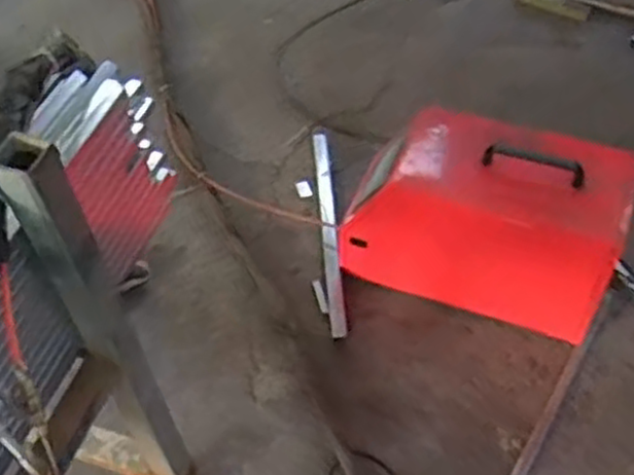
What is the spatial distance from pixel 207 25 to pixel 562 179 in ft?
3.830

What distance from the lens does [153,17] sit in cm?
247.9

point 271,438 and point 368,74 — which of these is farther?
point 368,74

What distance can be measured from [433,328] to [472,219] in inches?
10.54

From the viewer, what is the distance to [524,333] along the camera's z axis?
1701mm

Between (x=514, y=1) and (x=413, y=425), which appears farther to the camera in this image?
(x=514, y=1)

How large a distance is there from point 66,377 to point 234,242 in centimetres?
89.3

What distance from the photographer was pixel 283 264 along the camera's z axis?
1.835 metres

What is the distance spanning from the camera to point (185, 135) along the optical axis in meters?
2.138

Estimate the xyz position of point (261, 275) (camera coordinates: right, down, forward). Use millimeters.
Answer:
(-130, 89, 1813)

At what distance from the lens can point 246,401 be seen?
1.617 meters

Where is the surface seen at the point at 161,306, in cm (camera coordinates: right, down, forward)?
(-36.4, 16.2, 178.6)

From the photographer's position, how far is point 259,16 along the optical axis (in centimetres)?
245.7

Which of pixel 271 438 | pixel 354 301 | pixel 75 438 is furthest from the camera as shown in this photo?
pixel 354 301

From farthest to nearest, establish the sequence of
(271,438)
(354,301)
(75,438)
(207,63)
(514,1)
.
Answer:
(514,1) → (207,63) → (354,301) → (271,438) → (75,438)

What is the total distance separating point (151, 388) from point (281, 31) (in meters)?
1.544

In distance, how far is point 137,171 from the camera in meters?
1.073

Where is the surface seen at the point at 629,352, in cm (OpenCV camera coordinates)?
(67.1, 24.7, 168.0)

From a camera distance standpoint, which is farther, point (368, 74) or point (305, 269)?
point (368, 74)

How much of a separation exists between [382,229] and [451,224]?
6.39 inches

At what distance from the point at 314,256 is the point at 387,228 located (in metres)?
0.215

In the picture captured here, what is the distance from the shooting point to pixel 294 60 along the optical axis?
2.335 meters

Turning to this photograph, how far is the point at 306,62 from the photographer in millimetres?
2329
